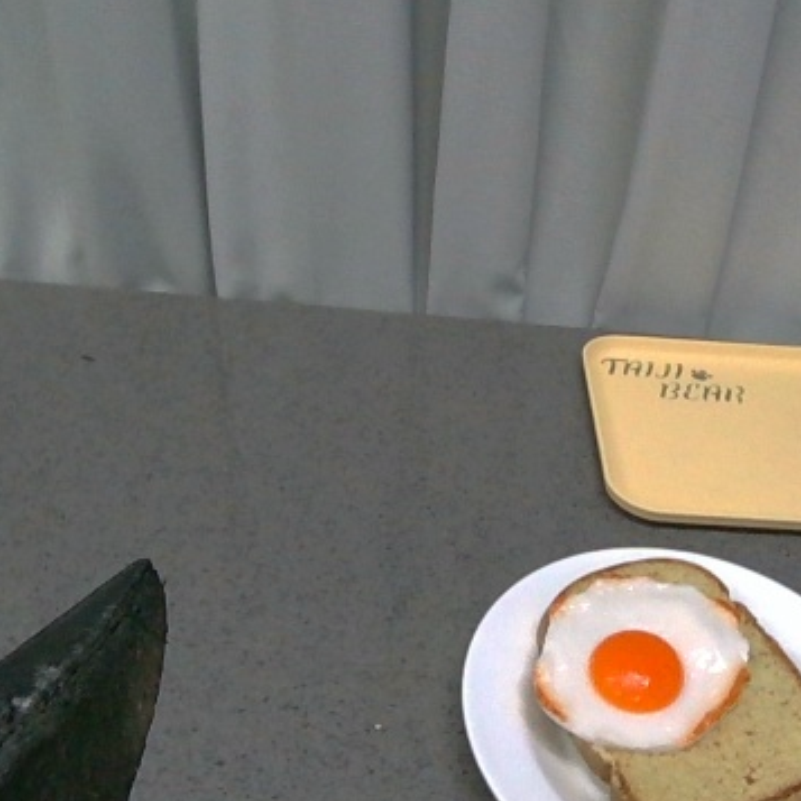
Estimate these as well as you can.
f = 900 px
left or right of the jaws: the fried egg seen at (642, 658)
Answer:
Should be right.
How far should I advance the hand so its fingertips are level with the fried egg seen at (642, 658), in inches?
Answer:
About 8.0 in, forward only.
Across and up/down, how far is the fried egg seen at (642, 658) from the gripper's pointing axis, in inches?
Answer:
Shift 2.8 in to the right and 8.2 in down.
